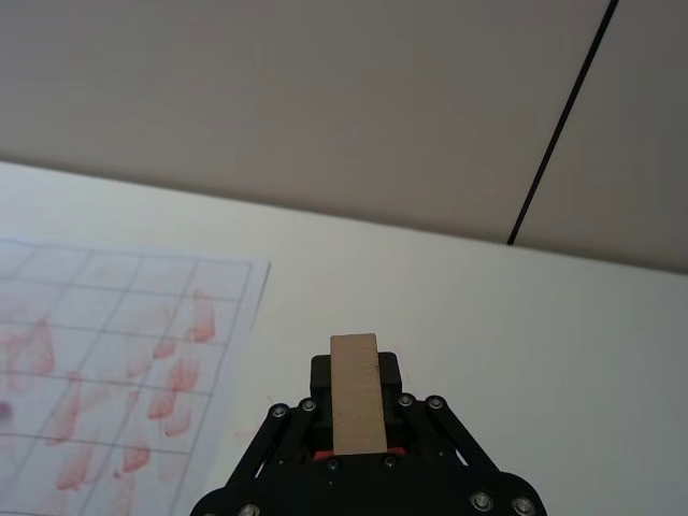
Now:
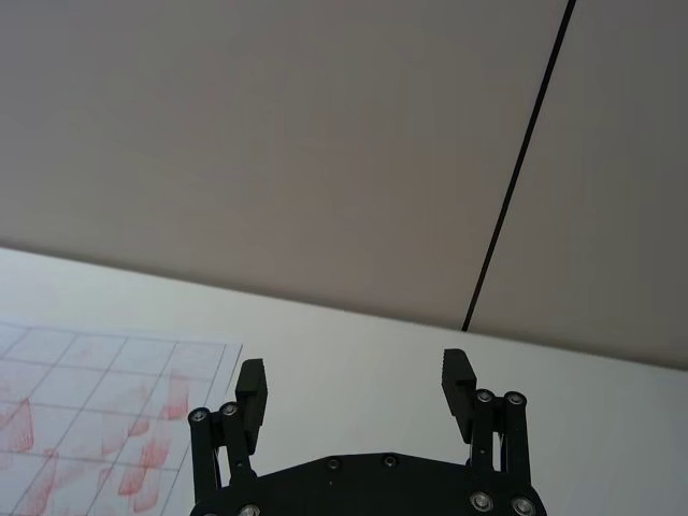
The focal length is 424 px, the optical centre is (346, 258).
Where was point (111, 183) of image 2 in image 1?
[111, 81]
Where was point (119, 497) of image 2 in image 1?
[150, 420]
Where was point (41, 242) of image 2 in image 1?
[42, 155]
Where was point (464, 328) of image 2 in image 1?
[510, 241]
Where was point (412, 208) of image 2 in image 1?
[462, 103]
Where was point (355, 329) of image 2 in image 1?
[392, 245]
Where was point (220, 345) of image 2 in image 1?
[246, 263]
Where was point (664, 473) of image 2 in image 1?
out of view
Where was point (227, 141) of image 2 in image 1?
[242, 23]
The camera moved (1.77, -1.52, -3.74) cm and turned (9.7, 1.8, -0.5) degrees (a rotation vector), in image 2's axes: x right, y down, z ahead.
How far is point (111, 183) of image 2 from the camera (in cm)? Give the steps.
In image 1: (111, 81)
Lens distortion: small
With the camera's turn undone = (111, 81) rotated by (-9.7, -1.8, 0.5) degrees = (108, 156)
Shift in y = 156 - 183 = -27 px
Pixels from centre = 156 - 258 = -102 px
Depth = (focal length * move down - pixels from centre * move ahead) / shift = (424 * (-1.52) - (-102) * (-3.74)) / (-27) = (-644.48 - 381.48) / (-27) = -1025.96 / (-27) = 38.0 cm
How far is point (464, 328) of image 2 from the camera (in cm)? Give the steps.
In image 1: (510, 241)
Lens distortion: small
With the camera's turn undone = (510, 241) rotated by (-9.7, -1.8, 0.5) degrees = (496, 314)
Shift in x = 496 - 464 = 32 px
Pixels from centre = 496 - 346 = 150 px
Depth = (focal length * move right - pixels from centre * move ahead) / shift = (424 * 1.77 - 150 * (-3.74)) / 32 = (750.48 - (-561)) / 32 = 1311.48 / 32 = 41.0 cm
